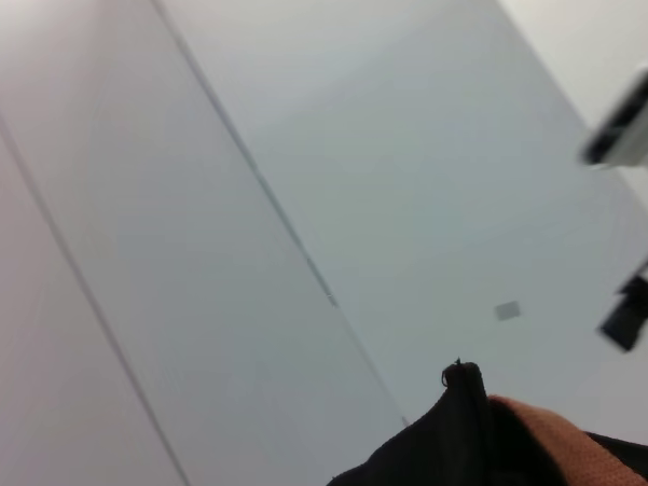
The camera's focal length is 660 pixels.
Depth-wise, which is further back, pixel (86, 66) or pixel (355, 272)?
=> pixel (355, 272)
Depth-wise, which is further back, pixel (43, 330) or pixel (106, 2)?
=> pixel (106, 2)
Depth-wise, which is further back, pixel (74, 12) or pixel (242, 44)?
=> pixel (242, 44)
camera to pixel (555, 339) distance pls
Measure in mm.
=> 799 mm
